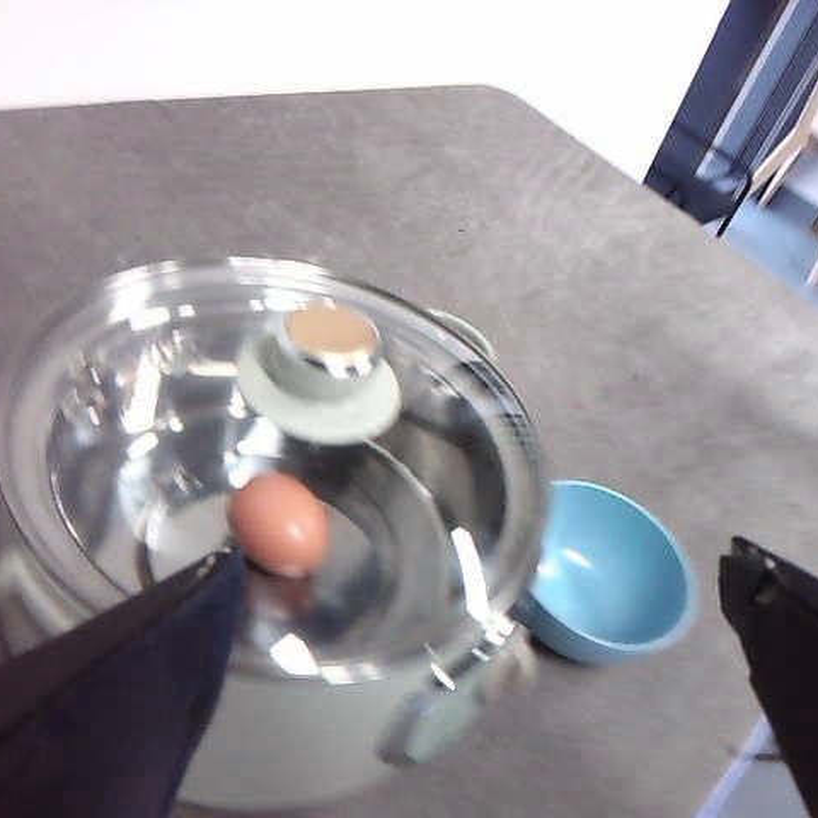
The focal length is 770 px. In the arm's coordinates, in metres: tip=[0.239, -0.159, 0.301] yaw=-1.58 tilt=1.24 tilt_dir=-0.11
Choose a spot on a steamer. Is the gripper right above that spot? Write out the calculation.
Steamer: at (321, 750)
Going straight down, the gripper lands: below the image
Gap right in the image ~ -0.009 m
Gap up in the image ~ 0.063 m
Image right, in the arm's axes = (cos(yaw), sin(yaw)) = (cos(-1.58), sin(-1.58)) = (-0.009, -1.000)
Image up, in the arm's axes = (-sin(yaw), cos(yaw)) = (1.000, -0.009)
Move = gap right * image right + gap up * image up = -0.009 * (-0.009, -1.000) + 0.063 * (1.000, -0.009) = (0.063, 0.008) m
New position = tip + move = (0.239, -0.159) + (0.063, 0.008) = (0.302, -0.151) m
Distance to move = sqrt(0.063**2 + 0.008**2) = 0.064 m
Lined up (within 0.02 m)? 0.064 >= 0.02, so no
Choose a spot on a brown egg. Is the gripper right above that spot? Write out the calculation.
Brown egg: at (280, 524)
Going straight down, the gripper lands: below the image
Gap right in the image ~ -0.047 m
Gap up in the image ~ 0.170 m
Image right, in the arm's axes = (cos(yaw), sin(yaw)) = (cos(-1.58), sin(-1.58)) = (-0.009, -1.000)
Image up, in the arm's axes = (-sin(yaw), cos(yaw)) = (1.000, -0.009)
Move = gap right * image right + gap up * image up = -0.047 * (-0.009, -1.000) + 0.170 * (1.000, -0.009) = (0.170, 0.045) m
New position = tip + move = (0.239, -0.159) + (0.170, 0.045) = (0.409, -0.114) m
Distance to move = sqrt(0.170**2 + 0.045**2) = 0.176 m
Lined up (within 0.02 m)? 0.176 >= 0.02, so no
